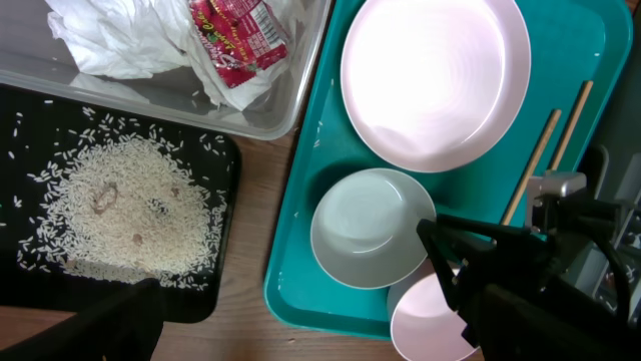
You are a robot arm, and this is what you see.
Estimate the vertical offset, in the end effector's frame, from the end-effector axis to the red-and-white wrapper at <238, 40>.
6.0 centimetres up
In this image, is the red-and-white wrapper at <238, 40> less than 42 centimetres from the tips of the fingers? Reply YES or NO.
YES
